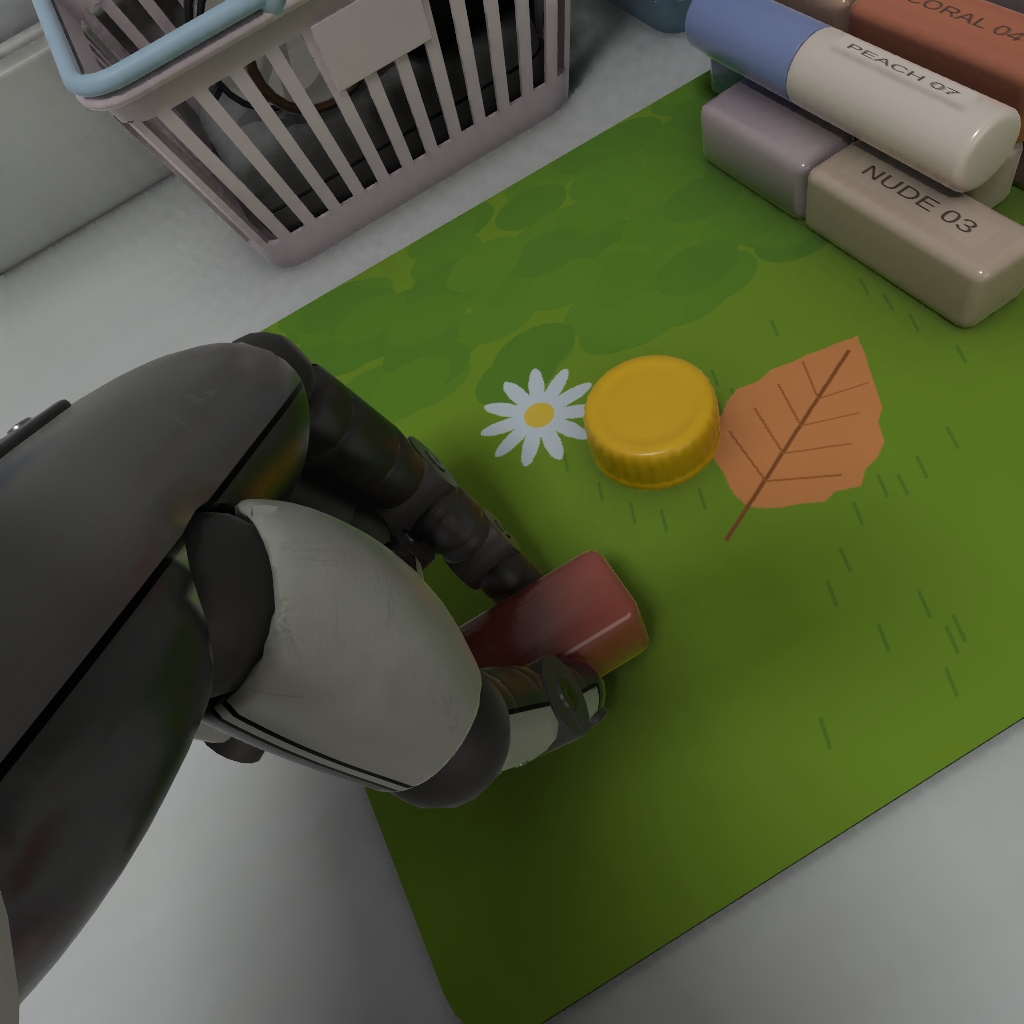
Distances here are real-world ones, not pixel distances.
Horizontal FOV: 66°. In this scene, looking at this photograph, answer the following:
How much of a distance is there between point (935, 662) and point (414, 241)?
0.642ft

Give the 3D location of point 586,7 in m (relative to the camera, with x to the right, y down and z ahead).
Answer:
(0.029, -0.194, 0.304)

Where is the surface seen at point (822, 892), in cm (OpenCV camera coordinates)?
(5.4, 6.7, 13.8)

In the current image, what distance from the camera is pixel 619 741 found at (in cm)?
15.8

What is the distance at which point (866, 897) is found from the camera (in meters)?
0.136

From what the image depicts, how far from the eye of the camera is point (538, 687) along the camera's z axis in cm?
12.1

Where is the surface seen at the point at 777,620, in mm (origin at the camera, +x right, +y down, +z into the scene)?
(54, 22, 162)

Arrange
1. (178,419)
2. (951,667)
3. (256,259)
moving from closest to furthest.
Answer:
1. (178,419)
2. (951,667)
3. (256,259)

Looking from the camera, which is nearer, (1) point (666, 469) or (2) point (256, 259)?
(1) point (666, 469)

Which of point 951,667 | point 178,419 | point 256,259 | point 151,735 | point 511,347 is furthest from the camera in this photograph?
point 256,259

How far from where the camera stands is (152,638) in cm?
6.4

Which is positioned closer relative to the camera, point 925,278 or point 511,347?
point 925,278

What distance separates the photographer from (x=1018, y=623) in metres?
0.150

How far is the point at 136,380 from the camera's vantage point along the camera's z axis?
0.293ft

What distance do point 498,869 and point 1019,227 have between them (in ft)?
0.573

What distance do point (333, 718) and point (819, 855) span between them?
10.3 cm

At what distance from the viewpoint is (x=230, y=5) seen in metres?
0.196

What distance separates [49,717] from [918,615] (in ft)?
0.493

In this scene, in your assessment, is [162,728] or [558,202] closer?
[162,728]

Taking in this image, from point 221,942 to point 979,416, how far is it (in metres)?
0.195

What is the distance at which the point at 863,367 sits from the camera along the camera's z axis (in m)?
0.187

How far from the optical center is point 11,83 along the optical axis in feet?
0.903

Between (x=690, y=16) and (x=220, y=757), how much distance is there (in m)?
0.232
